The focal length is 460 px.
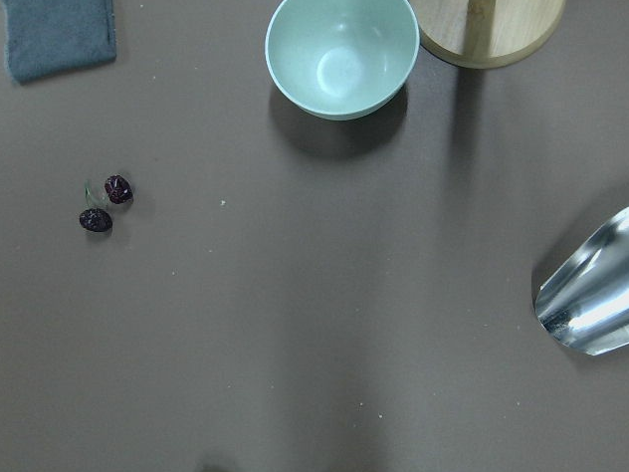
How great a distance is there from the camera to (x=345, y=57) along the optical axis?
44.5 cm

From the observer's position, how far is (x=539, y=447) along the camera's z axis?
384mm

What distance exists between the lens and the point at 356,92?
17.30 inches

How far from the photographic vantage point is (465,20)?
1.413ft

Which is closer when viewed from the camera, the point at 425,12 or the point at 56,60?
the point at 425,12

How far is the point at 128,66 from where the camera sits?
488mm

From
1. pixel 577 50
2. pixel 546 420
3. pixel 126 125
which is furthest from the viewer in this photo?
pixel 126 125

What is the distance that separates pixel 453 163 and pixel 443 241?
7.3 centimetres

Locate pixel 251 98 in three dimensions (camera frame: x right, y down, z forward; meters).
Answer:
(-0.064, -0.139, 0.463)

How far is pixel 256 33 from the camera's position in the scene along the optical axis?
18.58 inches

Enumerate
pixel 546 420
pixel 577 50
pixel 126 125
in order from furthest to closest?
pixel 126 125 > pixel 577 50 > pixel 546 420

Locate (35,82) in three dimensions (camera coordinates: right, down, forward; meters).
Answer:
(-0.305, -0.168, 0.502)

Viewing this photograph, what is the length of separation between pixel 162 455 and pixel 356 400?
18.8cm

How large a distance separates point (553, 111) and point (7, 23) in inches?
22.82

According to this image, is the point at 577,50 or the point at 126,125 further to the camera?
the point at 126,125

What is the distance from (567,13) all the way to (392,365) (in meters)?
0.366

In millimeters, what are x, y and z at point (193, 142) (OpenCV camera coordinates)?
(-122, -94, 466)

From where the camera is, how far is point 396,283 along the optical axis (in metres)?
0.419

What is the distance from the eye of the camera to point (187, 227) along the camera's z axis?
0.454 meters

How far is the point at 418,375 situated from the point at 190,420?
21.3cm

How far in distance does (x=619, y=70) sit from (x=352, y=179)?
0.261 m

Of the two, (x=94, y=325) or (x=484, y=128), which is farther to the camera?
(x=94, y=325)

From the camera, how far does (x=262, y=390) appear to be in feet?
1.387
